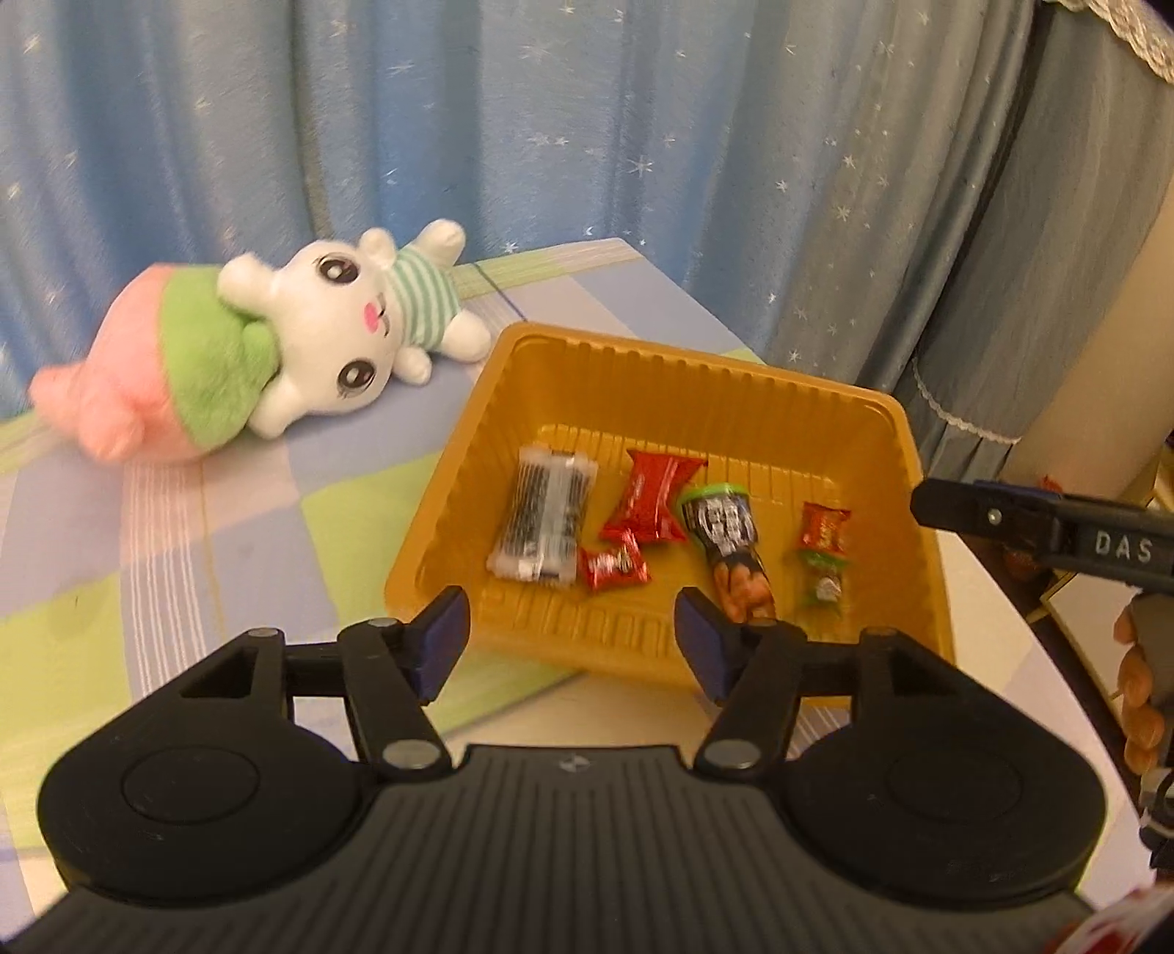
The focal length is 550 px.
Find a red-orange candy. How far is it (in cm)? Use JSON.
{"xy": [825, 528], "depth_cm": 31.5}
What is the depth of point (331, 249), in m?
0.328
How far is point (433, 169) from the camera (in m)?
0.544
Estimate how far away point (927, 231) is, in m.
0.920
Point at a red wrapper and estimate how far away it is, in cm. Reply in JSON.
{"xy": [652, 496], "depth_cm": 30.9}
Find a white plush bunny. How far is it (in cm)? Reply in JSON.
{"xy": [359, 338], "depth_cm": 33.8}
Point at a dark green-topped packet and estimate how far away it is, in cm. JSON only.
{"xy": [726, 539], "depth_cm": 30.5}
